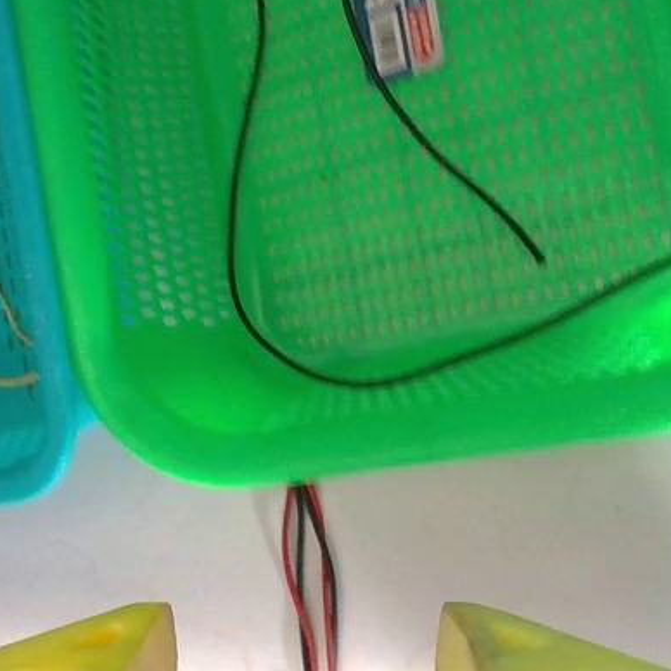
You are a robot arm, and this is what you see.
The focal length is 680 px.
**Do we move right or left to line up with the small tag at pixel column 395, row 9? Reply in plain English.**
To bring the tool in line with the small tag at pixel column 395, row 9, nudge it right.

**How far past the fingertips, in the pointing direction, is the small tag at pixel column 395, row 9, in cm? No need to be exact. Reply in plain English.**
Measured along the approach axis, the fingertips are short of the small tag at pixel column 395, row 9 by 27 centimetres.

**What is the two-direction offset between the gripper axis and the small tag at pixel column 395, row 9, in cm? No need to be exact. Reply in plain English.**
The sideways and vertical offset from the gripper's axis to the small tag at pixel column 395, row 9 is 4 centimetres right and 9 centimetres up.

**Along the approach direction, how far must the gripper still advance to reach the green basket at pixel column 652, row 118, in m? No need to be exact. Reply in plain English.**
Ignoring sideways offset, the green basket at pixel column 652, row 118 is ahead of the fingertips along the gripper's pointing direction by 0.21 metres.

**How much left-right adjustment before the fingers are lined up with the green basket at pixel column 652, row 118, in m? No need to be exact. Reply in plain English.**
I need to move sideways to line up with the green basket at pixel column 652, row 118, and the move is 0.13 metres right.

